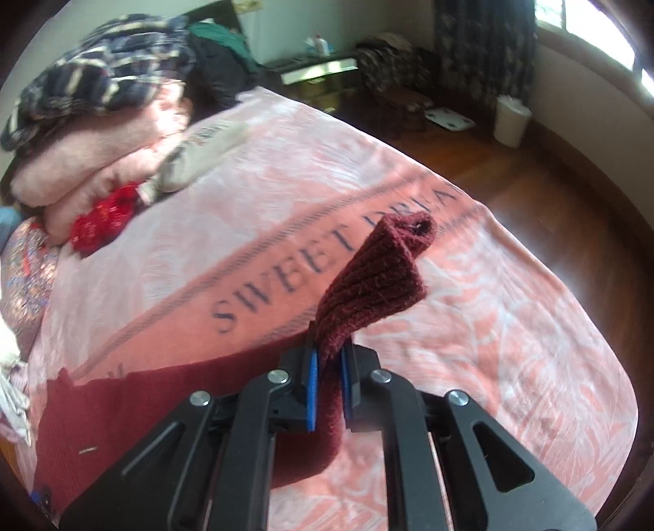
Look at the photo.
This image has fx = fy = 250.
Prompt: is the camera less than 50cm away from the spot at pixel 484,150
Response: no

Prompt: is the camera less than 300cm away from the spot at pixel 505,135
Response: yes

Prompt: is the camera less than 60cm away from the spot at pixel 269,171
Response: yes

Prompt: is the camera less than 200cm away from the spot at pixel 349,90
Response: yes

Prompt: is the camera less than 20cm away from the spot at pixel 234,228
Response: no

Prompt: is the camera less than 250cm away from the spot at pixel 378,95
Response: yes

